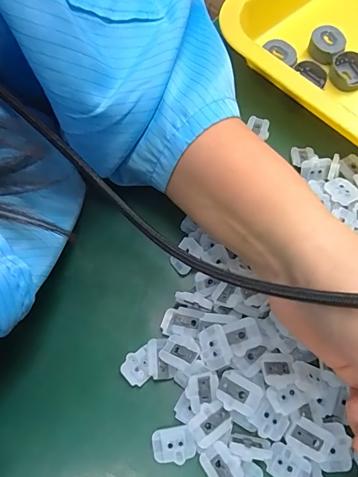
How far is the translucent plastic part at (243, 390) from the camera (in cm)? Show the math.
Edges: (218, 384), (259, 404)
True size ~ 2.3 cm
Size in pixels = sqrt((259 - 218)**2 + (404 - 384)**2) = 46 px
Focal length ~ 390 px
Depth = focal length * true size / size in pixels = 390 * 2.3 / 46 = 19.5 cm
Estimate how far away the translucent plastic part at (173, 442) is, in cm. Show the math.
Edges: (151, 444), (196, 444)
True size ~ 2.3 cm
Size in pixels = 196 - 151 = 45 px
Depth = focal length * true size / size in pixels = 390 * 2.3 / 45 = 19.9 cm
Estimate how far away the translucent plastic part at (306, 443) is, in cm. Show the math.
Edges: (290, 427), (329, 451)
True size ~ 2.3 cm
Size in pixels = sqrt((329 - 290)**2 + (451 - 427)**2) = 46 px
Depth = focal length * true size / size in pixels = 390 * 2.3 / 46 = 19.5 cm
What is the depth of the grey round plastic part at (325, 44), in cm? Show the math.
Edges: (327, 24), (327, 65)
True size ~ 3.2 cm
Size in pixels = 65 - 24 = 41 px
Depth = focal length * true size / size in pixels = 390 * 3.2 / 41 = 30.4 cm
